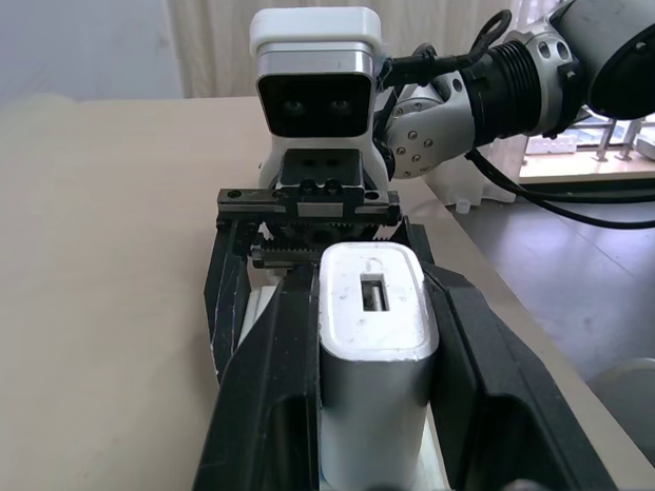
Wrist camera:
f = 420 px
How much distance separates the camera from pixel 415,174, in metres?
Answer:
Roughly 0.264 m
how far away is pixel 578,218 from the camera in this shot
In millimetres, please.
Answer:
Roughly 306 mm
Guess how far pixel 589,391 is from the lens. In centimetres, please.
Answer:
Roughly 16.8 cm
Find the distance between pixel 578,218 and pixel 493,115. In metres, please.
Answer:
Roughly 0.121 m
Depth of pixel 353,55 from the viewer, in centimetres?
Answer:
Roughly 13.8 cm
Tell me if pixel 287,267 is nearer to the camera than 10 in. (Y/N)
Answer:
Y
